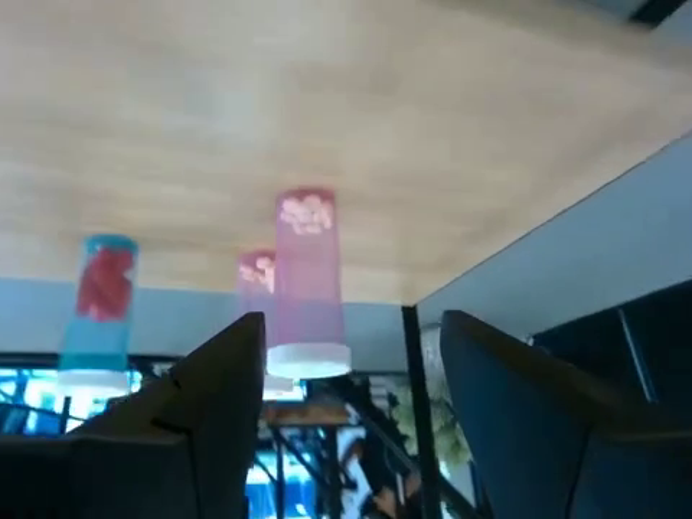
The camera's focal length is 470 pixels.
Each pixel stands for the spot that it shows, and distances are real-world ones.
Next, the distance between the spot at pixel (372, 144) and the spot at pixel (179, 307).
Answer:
That's roughly 11.6in.
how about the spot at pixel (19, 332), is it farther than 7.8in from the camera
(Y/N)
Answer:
Y.
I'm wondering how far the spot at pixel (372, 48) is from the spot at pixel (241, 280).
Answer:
roughly 5.2in
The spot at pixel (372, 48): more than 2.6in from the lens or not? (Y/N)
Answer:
Y.
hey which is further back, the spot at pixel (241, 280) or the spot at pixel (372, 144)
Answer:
The spot at pixel (241, 280) is more distant.
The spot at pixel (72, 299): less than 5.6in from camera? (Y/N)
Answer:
N.
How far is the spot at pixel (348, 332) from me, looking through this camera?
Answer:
It's 19.1in away.
